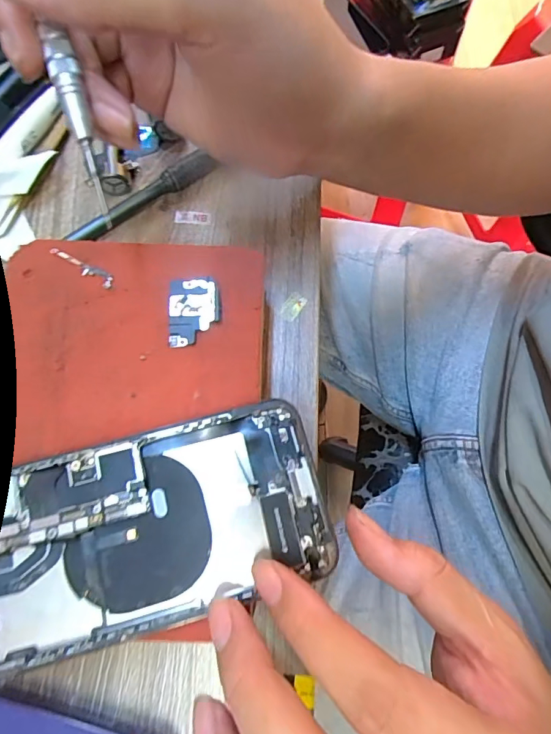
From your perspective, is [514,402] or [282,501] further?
[514,402]

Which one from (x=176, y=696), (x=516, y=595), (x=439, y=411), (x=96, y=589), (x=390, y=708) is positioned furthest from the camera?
(x=439, y=411)

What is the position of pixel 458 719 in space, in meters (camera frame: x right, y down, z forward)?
(0.051, 0.098, 0.129)

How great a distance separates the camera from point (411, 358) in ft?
1.412

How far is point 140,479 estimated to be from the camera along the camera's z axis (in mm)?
176

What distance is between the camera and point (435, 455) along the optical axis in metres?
0.395

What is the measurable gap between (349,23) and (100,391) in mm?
855

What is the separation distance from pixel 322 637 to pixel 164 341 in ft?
0.410

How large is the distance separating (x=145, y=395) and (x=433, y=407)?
29.0 cm

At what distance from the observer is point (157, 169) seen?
0.272 metres

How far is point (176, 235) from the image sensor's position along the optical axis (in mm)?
259

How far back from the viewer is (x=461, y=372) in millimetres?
402

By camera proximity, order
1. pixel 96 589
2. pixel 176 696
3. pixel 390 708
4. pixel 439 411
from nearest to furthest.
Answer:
pixel 390 708
pixel 96 589
pixel 176 696
pixel 439 411

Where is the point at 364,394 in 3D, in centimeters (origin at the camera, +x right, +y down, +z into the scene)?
(9.3, 2.9, 48.4)

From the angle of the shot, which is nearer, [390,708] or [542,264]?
[390,708]

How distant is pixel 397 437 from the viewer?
51.5cm

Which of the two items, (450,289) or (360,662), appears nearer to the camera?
(360,662)

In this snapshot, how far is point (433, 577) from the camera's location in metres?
0.168

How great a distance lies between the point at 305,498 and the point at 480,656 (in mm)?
81

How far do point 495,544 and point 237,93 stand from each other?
0.339 m

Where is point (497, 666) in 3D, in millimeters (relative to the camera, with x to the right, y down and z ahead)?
(76, 103, 159)

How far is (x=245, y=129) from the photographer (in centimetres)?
19.3
